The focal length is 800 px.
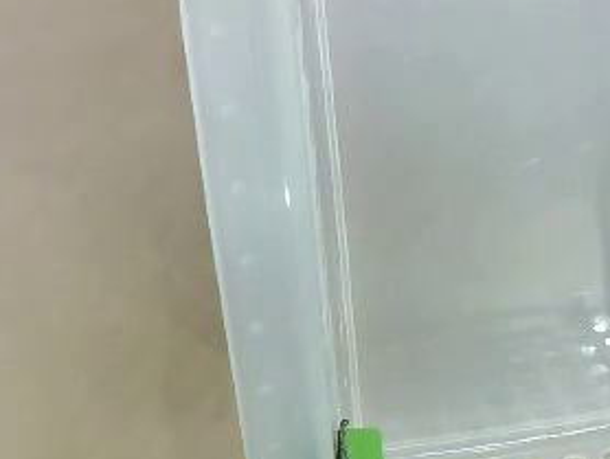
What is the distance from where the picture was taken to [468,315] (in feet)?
0.690

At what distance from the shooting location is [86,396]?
21.3cm

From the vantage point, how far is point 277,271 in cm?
10.5

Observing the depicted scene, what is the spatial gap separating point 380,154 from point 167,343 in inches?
2.94

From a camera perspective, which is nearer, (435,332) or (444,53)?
(444,53)

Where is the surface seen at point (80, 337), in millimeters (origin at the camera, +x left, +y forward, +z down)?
(60, 207, 29)

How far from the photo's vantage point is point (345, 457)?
0.416 feet

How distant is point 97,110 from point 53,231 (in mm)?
34

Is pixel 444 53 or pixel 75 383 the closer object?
pixel 444 53

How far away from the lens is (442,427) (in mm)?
222

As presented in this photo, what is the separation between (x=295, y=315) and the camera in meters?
0.107

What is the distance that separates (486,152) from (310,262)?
100 millimetres

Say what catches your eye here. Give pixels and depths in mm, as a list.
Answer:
- basket [255,253]: 103 mm

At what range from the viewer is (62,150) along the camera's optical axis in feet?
0.626

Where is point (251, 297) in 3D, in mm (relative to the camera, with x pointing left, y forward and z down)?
(7, 104, 9)

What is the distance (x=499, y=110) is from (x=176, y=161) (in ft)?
0.264

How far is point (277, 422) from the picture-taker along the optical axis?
0.357ft
